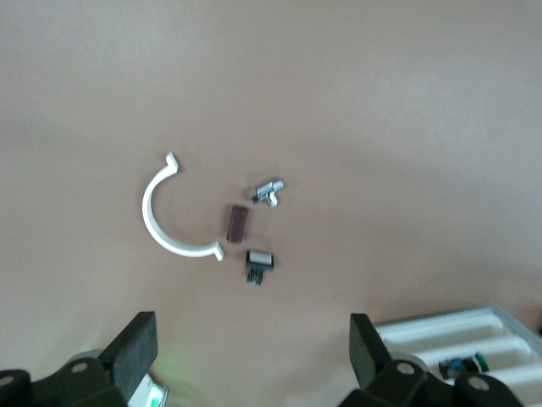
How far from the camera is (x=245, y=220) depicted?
0.564 m

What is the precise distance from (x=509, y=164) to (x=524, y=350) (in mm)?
349

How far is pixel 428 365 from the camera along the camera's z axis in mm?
622

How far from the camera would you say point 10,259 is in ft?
1.877

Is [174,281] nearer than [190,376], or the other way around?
[174,281]

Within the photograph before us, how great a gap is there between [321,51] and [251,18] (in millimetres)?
114

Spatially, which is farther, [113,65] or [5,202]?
[5,202]

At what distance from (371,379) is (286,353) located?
24.83 inches

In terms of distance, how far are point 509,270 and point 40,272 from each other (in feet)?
3.002

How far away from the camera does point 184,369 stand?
2.262ft

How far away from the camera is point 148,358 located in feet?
0.463

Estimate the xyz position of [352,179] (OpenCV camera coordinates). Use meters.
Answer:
(0.138, -0.049, 0.576)

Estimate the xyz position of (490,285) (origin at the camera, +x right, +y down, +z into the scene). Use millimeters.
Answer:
(457, 165, 685)

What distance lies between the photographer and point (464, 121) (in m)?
0.557

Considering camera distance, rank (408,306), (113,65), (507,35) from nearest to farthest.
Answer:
(113,65) < (507,35) < (408,306)

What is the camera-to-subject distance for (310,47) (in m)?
0.496

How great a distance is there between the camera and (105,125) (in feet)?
1.671
